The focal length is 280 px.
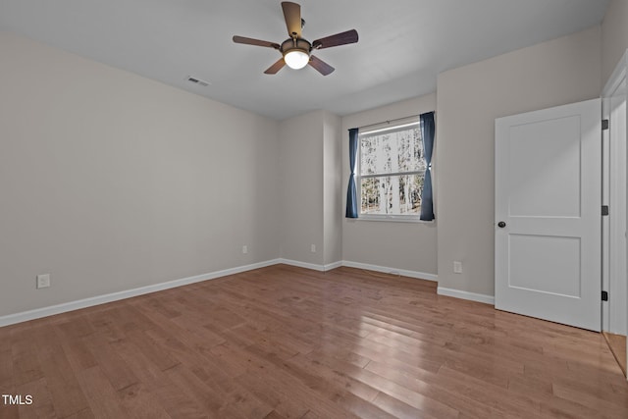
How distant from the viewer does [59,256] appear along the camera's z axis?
9.60 feet

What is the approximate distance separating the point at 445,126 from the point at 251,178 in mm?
3193

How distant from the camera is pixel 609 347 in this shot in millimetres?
2186

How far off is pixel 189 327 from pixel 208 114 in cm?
312

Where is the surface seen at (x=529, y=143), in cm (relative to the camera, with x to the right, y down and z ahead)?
(217, -66, 279)

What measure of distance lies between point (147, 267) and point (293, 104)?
10.6 ft

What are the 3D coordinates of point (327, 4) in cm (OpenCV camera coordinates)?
(11, -169, 228)

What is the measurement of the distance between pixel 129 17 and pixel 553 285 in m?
4.63

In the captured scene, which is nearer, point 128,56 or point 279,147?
point 128,56

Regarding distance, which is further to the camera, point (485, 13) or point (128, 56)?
point (128, 56)

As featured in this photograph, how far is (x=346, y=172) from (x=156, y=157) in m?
3.06

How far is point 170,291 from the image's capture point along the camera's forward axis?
12.0 ft

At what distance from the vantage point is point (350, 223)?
5.06 meters

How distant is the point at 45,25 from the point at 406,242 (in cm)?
486

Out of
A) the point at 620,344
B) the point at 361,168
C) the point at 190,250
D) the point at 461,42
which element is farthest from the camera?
the point at 361,168

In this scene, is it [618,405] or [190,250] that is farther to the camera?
[190,250]

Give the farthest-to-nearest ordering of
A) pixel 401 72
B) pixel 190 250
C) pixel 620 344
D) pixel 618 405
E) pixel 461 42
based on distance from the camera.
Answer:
1. pixel 190 250
2. pixel 401 72
3. pixel 461 42
4. pixel 620 344
5. pixel 618 405

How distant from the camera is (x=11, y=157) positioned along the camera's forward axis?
8.73 feet

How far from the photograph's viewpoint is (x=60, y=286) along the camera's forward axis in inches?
115

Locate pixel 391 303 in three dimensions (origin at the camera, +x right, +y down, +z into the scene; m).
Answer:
(0.89, 1.09, 3.19)

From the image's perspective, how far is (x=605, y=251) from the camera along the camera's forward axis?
8.00 ft

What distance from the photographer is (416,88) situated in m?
3.91

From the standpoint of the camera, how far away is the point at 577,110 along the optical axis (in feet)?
8.33
